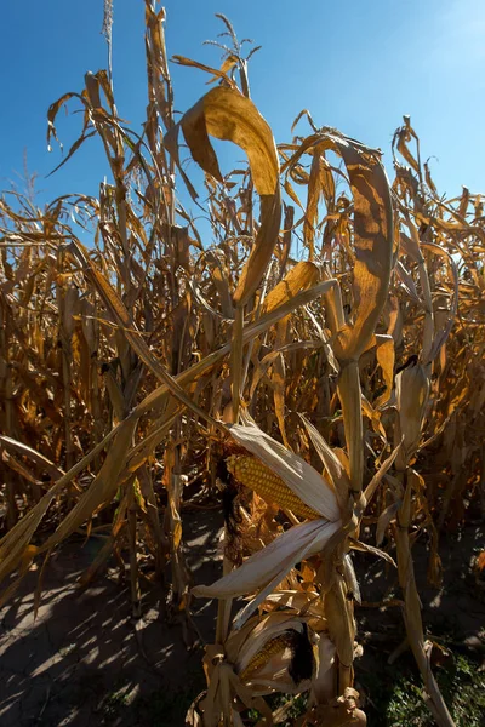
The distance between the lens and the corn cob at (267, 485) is seventy-six centimetres.
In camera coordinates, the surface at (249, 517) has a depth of ninety-six centimetres.
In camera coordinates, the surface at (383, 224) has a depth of sixty-two centimetres.
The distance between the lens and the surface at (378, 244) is sixty-two centimetres.
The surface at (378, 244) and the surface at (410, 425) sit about thirty-eight centimetres from each other.
